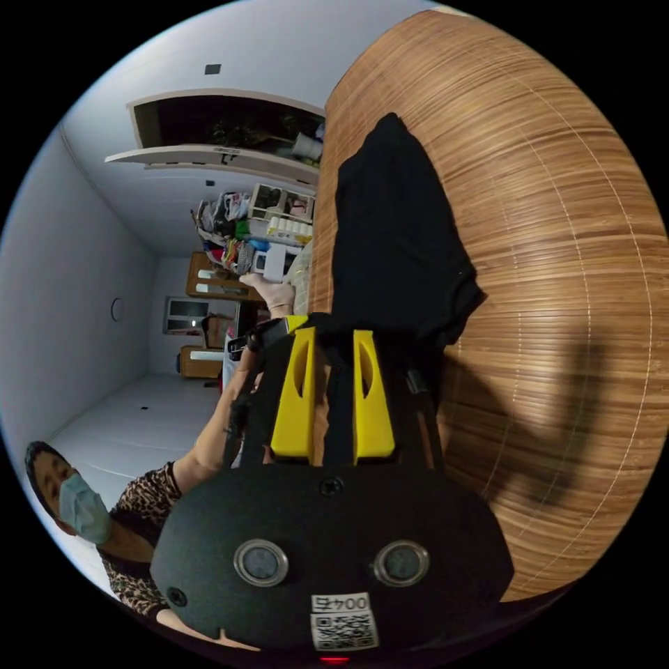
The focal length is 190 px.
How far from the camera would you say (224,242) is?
204.3 cm

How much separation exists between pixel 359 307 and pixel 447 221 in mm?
178

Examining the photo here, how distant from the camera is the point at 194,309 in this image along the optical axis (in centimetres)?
368.8

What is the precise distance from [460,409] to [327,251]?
16.72 inches

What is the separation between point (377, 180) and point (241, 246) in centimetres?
224.8

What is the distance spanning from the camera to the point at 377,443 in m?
0.061

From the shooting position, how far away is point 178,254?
3.229 m

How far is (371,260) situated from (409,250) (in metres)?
0.075

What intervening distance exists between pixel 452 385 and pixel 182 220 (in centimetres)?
367.2

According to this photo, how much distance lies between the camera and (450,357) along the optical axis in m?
0.187

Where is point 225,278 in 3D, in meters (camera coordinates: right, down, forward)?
(-2.321, -1.285, 3.589)

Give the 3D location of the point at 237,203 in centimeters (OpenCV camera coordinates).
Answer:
(-108.7, -149.1, 167.5)

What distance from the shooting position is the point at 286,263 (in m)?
2.221

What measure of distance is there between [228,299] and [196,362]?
4.863 ft

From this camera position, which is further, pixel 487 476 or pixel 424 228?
pixel 424 228

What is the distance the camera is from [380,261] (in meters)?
0.259

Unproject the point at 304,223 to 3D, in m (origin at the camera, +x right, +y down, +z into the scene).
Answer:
(-0.351, -1.302, 1.945)

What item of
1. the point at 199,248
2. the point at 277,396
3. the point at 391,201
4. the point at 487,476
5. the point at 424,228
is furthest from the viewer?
the point at 199,248

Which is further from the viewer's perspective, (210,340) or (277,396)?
(210,340)

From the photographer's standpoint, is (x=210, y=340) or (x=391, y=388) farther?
(x=210, y=340)

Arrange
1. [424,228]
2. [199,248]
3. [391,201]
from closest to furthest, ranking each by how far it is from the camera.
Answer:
[424,228] < [391,201] < [199,248]

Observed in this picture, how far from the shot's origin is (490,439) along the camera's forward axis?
13.6cm

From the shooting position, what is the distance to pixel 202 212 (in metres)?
1.711
